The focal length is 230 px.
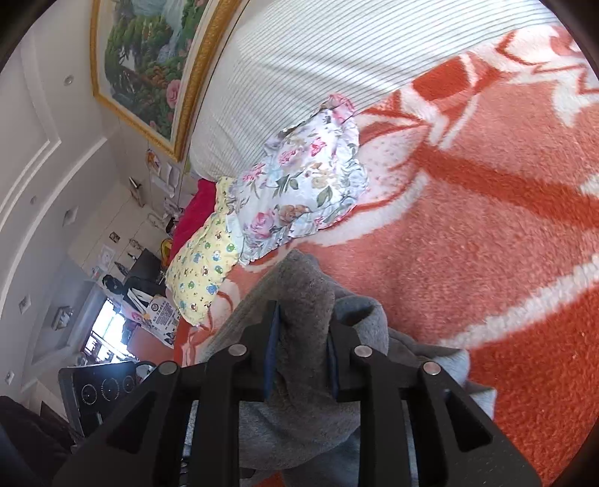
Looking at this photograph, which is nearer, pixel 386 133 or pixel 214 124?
pixel 386 133

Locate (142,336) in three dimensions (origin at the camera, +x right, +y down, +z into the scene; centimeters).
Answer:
(-158.9, 92.6, 182.4)

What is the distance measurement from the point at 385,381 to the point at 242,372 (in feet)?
0.160

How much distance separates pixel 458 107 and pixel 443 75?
0.080m

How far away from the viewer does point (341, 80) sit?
1.315 ft

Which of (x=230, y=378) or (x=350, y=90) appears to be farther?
(x=350, y=90)

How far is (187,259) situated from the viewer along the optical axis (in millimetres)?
781

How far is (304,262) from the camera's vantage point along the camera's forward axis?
5.46 inches

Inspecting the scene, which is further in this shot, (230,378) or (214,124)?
(214,124)

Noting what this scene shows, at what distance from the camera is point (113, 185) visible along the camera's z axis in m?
2.348

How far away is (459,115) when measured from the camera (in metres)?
0.258

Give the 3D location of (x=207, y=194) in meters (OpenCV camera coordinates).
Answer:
(-0.402, -0.230, 0.958)

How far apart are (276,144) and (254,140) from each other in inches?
3.07

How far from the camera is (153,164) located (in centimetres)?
163.7

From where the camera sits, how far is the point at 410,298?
0.676ft

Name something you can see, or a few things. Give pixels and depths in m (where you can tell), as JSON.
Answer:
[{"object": "blanket", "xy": [487, 244], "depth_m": 0.155}, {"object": "pants", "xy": [300, 412]}, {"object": "striped white headboard cushion", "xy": [318, 75], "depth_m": 0.411}, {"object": "floral pillow", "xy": [307, 187], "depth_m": 0.469}, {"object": "gold-framed painting", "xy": [150, 56]}, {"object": "yellow patterned pillow", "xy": [202, 274], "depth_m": 0.720}]

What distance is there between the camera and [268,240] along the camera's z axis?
628 millimetres

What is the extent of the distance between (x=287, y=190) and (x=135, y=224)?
2.913m
